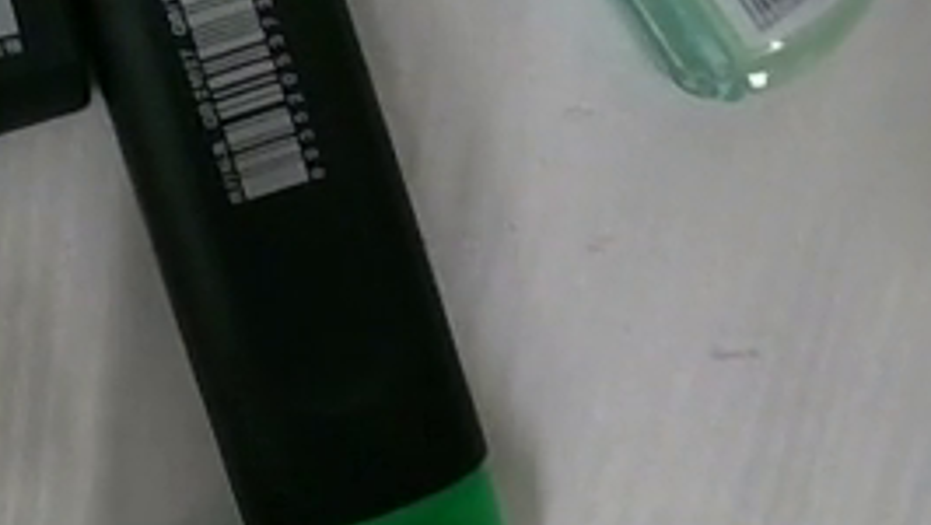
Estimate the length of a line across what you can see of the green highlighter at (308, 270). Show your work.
Physical span ≈ 2.6 cm
Edges: (175, 314), (418, 235)
Span in the image = √((418 - 175)² + (314 - 235)²) = 256 px
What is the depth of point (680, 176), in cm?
15.8
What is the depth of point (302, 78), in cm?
13.2
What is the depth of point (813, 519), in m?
0.17
